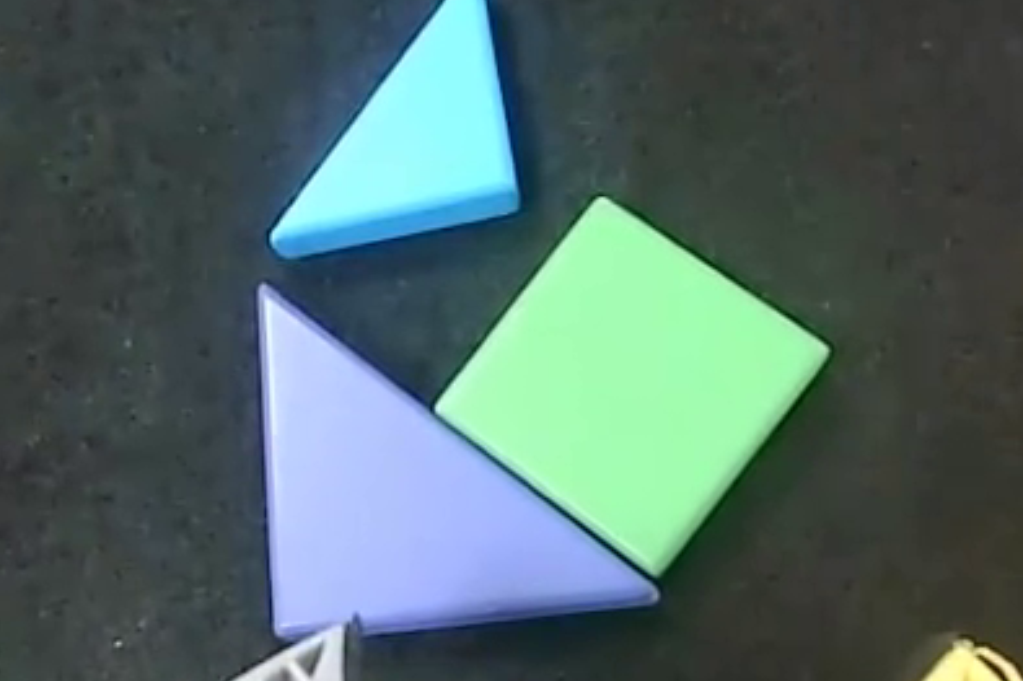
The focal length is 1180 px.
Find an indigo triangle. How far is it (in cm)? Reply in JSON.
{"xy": [382, 511], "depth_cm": 14.2}
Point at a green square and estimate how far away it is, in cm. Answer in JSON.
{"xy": [633, 381], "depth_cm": 14.0}
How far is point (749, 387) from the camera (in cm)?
13.8
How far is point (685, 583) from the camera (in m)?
0.144
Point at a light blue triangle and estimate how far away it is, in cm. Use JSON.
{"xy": [423, 130], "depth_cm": 15.5}
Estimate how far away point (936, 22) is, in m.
0.155
